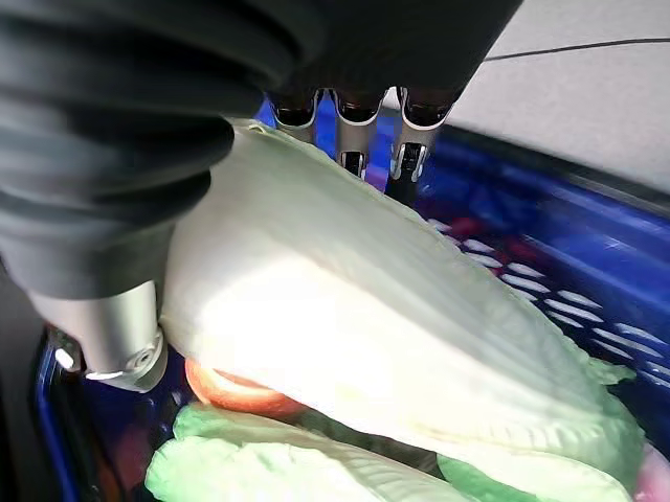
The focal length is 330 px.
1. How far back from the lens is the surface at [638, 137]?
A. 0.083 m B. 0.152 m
B. 0.152 m
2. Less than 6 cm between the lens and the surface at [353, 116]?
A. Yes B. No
B. No
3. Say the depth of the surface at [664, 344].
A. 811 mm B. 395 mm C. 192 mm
C. 192 mm
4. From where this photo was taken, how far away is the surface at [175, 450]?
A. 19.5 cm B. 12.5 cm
A. 19.5 cm
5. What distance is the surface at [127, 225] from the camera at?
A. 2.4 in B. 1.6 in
A. 2.4 in
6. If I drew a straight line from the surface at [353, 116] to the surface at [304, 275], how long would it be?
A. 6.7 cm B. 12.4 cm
A. 6.7 cm
